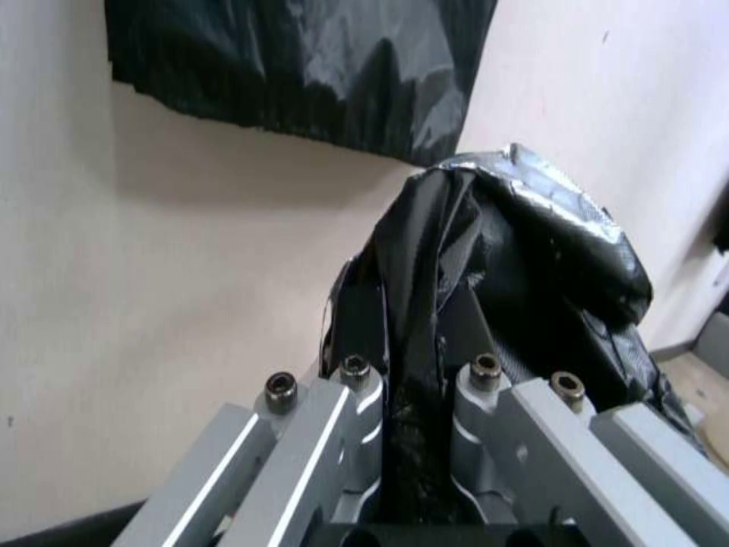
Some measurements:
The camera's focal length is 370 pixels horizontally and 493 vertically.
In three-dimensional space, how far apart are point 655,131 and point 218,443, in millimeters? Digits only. 812
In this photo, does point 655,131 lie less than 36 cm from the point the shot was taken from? No.
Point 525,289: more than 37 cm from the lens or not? No.
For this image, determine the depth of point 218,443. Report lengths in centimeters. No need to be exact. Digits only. 8
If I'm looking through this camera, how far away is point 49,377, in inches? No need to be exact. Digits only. 12
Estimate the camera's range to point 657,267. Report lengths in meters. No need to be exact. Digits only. 0.92
